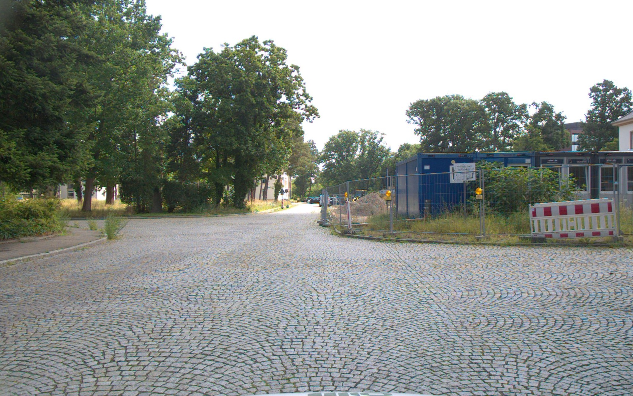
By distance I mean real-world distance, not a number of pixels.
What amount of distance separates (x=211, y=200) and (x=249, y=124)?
953cm

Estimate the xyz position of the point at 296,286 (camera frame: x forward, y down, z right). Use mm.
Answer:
(9095, 1485, -432)

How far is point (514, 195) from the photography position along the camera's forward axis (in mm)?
19695

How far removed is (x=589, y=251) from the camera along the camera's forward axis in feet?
42.2

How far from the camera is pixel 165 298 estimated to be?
8042 millimetres

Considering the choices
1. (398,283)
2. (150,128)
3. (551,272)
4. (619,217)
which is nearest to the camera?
(398,283)

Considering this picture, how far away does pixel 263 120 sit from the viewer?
50.5 m

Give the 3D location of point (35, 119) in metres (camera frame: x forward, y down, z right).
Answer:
(19.57, -2.64, -10.53)

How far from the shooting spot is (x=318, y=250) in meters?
14.8

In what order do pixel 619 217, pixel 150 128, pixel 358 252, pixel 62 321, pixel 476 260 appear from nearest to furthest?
pixel 62 321
pixel 476 260
pixel 358 252
pixel 619 217
pixel 150 128

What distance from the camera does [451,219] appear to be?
61.6ft

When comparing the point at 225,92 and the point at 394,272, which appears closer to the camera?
the point at 394,272

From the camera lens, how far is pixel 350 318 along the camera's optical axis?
6.80 m

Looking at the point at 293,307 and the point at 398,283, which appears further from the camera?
the point at 398,283

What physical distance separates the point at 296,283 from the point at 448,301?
278 centimetres

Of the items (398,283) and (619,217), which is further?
(619,217)

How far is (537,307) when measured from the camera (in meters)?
7.51

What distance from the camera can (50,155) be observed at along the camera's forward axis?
17.6 meters

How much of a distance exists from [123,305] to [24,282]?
3.48 metres

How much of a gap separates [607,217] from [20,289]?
16064mm

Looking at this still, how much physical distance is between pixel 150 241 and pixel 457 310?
1513 centimetres

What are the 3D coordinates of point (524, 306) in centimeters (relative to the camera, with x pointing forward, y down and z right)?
(760, 152, 290)

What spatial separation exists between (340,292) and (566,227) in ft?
35.2
